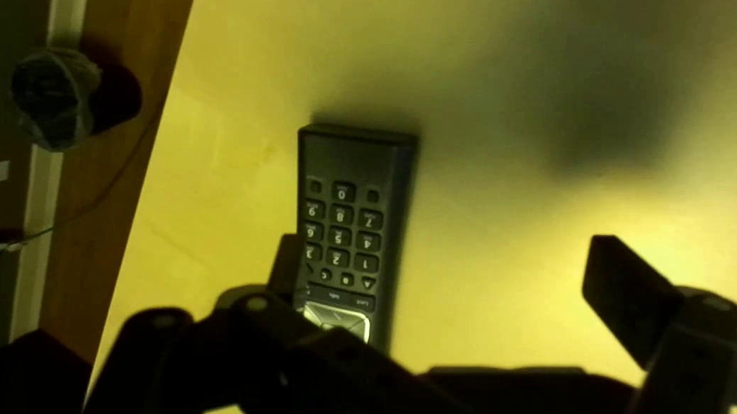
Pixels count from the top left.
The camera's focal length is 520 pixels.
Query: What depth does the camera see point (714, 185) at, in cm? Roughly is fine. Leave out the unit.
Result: 20
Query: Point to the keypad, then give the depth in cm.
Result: (343, 231), 23 cm
